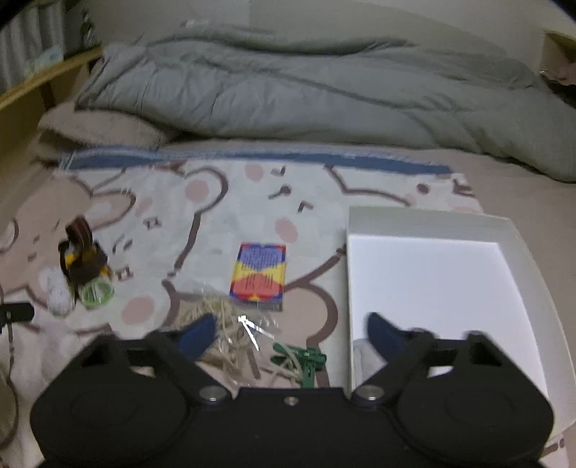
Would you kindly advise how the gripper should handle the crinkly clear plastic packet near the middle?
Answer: Pinch it gently by a loose edge of the plastic so that the contents aren't crushed.
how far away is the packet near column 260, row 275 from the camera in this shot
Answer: Roughly 30.5 cm
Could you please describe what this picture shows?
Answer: A black gripper is held over a bed or similar soft surface with a patterned cloth, on which there are several small items and a white open container, with grey bedding behind.
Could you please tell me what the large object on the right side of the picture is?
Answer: A white open container
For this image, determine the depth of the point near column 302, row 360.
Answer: Roughly 23.1 cm
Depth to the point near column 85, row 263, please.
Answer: Roughly 26.3 cm
